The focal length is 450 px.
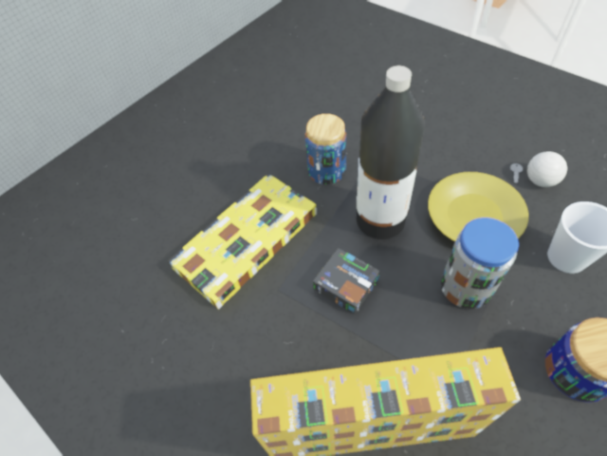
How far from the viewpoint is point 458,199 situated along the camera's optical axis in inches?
32.78

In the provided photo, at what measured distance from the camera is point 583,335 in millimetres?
583

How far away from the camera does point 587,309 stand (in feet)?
2.31

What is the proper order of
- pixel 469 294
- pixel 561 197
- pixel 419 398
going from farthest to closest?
pixel 561 197 > pixel 469 294 > pixel 419 398

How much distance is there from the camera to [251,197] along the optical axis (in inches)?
32.92

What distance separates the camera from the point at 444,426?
0.53 metres

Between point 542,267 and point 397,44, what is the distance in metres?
0.66

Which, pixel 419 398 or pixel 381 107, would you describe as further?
pixel 381 107

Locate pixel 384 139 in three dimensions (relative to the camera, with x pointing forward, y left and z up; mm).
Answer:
(608, -108, 119)

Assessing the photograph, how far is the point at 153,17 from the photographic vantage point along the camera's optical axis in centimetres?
98.7

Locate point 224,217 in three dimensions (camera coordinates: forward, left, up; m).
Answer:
(0.814, 0.142, 0.020)

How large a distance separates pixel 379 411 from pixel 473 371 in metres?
0.11

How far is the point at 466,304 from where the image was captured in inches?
27.52

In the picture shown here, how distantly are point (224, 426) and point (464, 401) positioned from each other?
1.132 feet

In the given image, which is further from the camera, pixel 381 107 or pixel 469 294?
pixel 469 294

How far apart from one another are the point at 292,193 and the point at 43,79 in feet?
1.74

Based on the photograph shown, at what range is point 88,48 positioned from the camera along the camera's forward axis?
2.987 feet

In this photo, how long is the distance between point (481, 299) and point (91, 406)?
1.969ft

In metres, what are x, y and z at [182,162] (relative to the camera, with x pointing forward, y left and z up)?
(0.938, 0.251, 0.135)

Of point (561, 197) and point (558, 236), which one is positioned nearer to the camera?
point (558, 236)

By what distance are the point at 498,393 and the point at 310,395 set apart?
0.19m

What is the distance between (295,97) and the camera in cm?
103.2

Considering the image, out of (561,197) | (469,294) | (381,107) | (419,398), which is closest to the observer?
(419,398)
